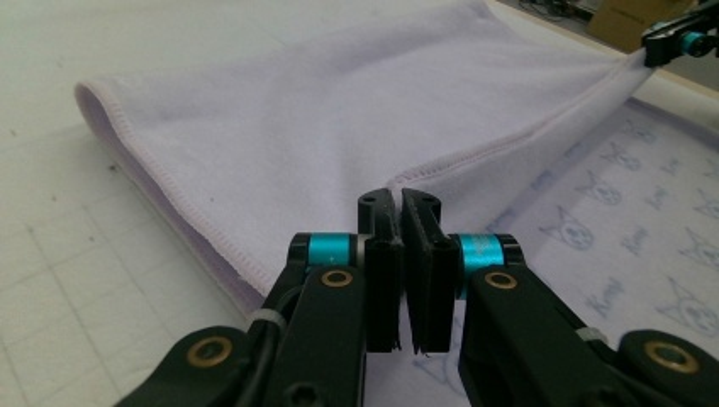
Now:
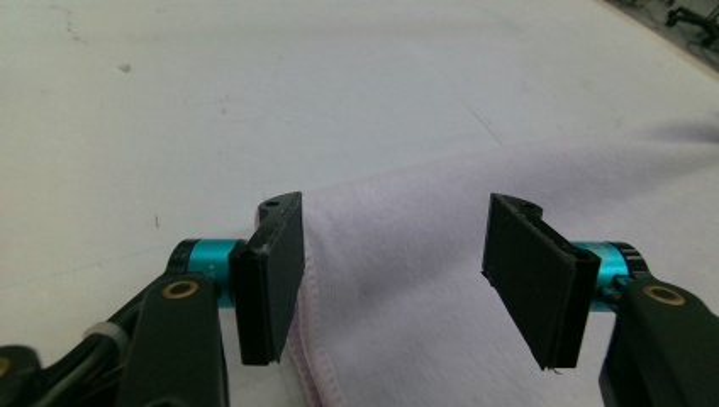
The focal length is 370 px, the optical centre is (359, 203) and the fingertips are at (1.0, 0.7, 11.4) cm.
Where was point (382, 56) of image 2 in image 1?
[199, 17]
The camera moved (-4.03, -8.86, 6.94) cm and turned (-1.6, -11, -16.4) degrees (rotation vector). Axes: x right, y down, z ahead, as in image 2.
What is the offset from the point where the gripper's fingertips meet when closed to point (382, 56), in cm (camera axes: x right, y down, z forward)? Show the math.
In image 1: (199, 17)
Lens distortion: small
Corrected for the turn = (199, 17) rotated by (1.6, 11, 16.4) degrees = (332, -13)
Shift in y = -13 − 56 = -69 px
Pixels from centre = -13 − 203 = -216 px
Depth = (focal length × move down − pixels from centre × move ahead) / shift = (370 × (-8.86) − (-216) × 6.94) / (-69) = (-3278.2 − (-1499.04)) / (-69) = -1779.16 / (-69) = 25.8 cm
Right of the camera = (x − centre x) × depth / focal length = (382 − 359) × 25.8 / 370 = 1.6 cm
Down from the camera = (y − centre y) × depth / focal length = (56 − 203) × 25.8 / 370 = -10.3 cm
From the fingertips = (right, down, depth) − fingertips = (1.6, -10.3, 25.8) − (1.0, 0.7, 11.4) = (0.6, -11.0, 14.4) cm
Between the fingers? no
